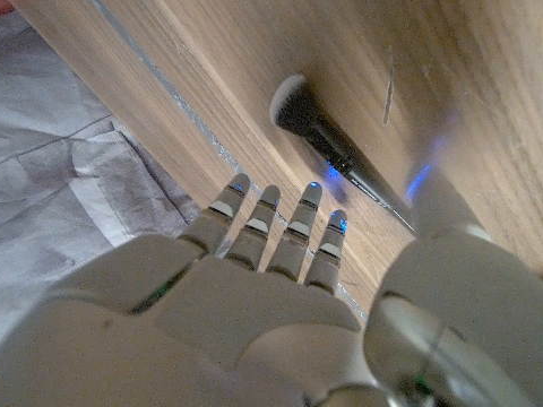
### In this picture, how far from the camera is the black makeup brush at [329, 143]? Measure in cm. Roughly is fine. Tell me briefly.
16 centimeters, roughly.

### I'd like to know which is nearer the camera: the surface at [8, 89] or the surface at [91, 36]. Tell me briefly.
The surface at [91, 36] is in front.

### Compute the depth of the surface at [347, 93] in camera coordinates. Measure in cm. Roughly is fine. Tell me briefly.
The depth is 14 centimeters.

### What is the depth value of the surface at [61, 205]? Measure in cm. Roughly is fine. Tell me briefly.
Maybe 43 centimeters.

### What's the depth to the surface at [292, 15]? Measure in cm. Roughly is fine. Tell me briefly.
About 13 centimeters.

### Give me the direct distance from the surface at [8, 89] to the black makeup brush at [329, 143]. Measure in cm. Roughly is fine. Tell me briefly.
Roughly 52 centimeters.

### In this picture, how far from the camera is the surface at [283, 89]? Measure in cm. Roughly is fine. Tell me briefly.
Depth: 16 centimeters.

### Depth of the surface at [458, 31] from the viewer? Measure in cm. Roughly is fine. Tell me briefly.
Approximately 9 centimeters.

